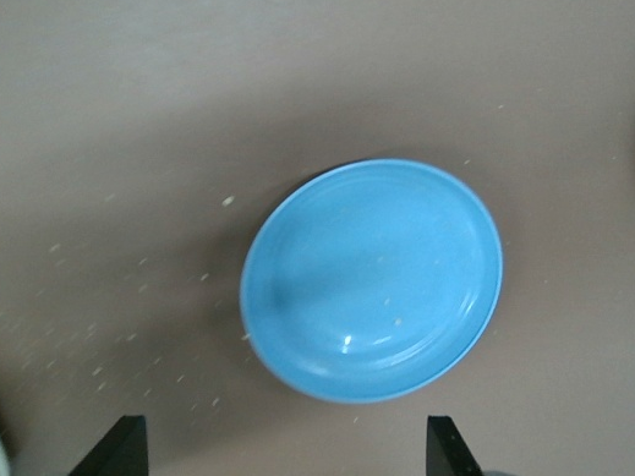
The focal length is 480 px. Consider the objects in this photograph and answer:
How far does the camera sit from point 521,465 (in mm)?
477

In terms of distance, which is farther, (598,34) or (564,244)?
(564,244)

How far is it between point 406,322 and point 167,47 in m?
0.269

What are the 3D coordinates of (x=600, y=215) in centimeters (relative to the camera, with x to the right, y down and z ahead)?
(23.5, -1.8, 39.1)

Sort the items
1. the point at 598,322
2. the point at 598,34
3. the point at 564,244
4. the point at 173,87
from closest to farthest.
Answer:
the point at 173,87 < the point at 598,34 < the point at 564,244 < the point at 598,322

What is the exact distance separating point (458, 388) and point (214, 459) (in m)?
0.228

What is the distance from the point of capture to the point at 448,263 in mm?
375

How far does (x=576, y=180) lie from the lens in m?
0.377

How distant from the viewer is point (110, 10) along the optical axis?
0.288 m

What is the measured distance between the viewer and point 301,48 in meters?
0.312

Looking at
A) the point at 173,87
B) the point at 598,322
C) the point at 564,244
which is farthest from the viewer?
the point at 598,322

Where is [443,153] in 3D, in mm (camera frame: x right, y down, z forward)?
(93, -62, 352)

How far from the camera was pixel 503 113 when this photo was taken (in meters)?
0.348

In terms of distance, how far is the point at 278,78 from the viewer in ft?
1.038

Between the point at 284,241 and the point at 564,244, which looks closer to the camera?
the point at 284,241

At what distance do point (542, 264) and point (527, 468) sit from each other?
230mm

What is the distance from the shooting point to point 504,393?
44.0 centimetres

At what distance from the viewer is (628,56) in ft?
1.144

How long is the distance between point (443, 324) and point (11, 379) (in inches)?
13.48

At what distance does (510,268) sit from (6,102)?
0.386 metres

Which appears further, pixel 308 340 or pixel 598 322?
pixel 598 322

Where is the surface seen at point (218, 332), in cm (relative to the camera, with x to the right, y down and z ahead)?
(-7.8, 7.4, 37.2)

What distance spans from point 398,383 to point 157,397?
0.199m
